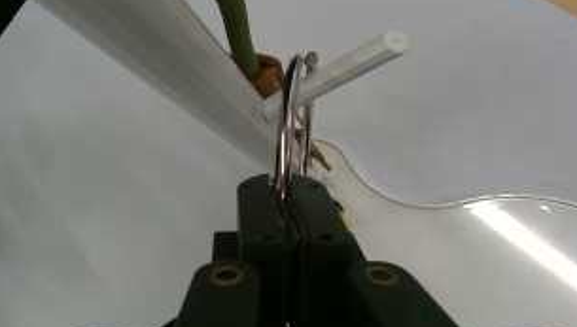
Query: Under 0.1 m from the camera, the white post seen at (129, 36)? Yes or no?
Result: Yes
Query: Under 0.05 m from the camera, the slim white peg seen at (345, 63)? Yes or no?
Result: No
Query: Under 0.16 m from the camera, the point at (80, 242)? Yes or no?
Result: No
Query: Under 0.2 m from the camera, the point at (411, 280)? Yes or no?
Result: Yes
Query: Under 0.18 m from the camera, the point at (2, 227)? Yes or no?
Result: No
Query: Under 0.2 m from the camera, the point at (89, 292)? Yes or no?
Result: No
